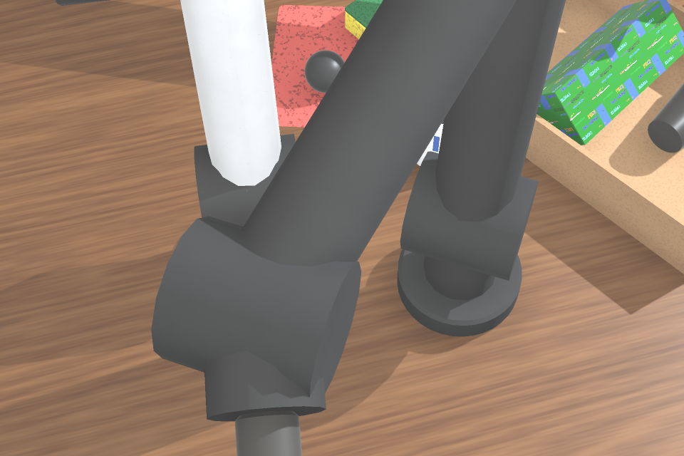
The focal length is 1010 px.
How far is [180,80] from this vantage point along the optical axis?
50.34 inches

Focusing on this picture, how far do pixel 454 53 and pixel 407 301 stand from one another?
1.516 feet

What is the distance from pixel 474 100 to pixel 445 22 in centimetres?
19.2

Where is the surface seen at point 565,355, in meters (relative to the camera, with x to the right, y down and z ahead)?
(0.238, 0.136, 1.073)

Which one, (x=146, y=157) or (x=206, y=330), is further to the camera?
(x=146, y=157)

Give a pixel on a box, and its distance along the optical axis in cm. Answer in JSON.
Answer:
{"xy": [610, 68], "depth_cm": 116.5}

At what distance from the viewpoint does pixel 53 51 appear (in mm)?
1307

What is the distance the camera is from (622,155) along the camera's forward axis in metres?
1.203

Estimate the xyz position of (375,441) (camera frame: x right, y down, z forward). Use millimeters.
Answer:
(35, 218, 1027)

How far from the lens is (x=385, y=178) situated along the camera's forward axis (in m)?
0.661

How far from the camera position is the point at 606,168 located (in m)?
1.107

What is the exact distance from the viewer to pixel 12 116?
1.253 meters

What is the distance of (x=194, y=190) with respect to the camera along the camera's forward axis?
1191 millimetres

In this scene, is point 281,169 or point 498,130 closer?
point 281,169

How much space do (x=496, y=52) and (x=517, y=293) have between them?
35.8 cm

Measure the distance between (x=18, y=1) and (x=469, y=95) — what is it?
2.538 ft

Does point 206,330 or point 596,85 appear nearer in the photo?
point 206,330

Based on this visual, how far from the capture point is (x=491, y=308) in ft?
3.494
